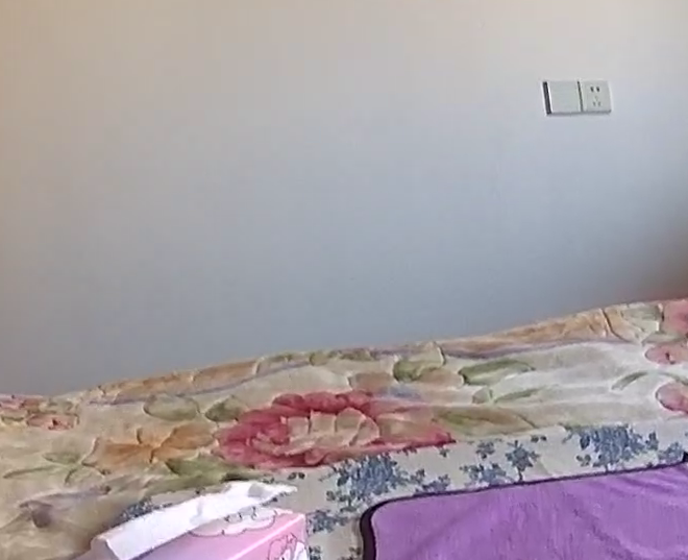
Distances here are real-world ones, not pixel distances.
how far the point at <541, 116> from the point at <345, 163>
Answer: Roughly 50.4 centimeters.
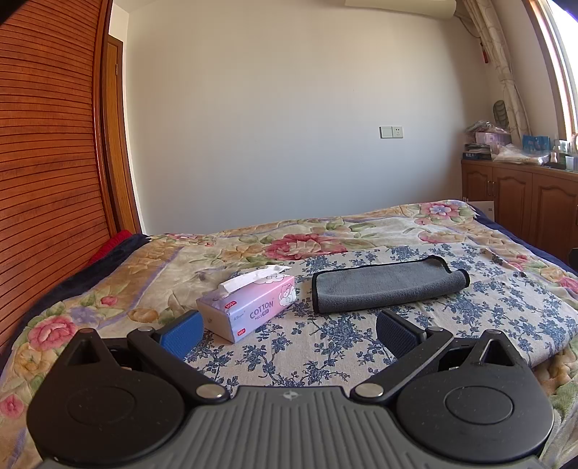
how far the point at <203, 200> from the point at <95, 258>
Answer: Roughly 118.2 centimeters.
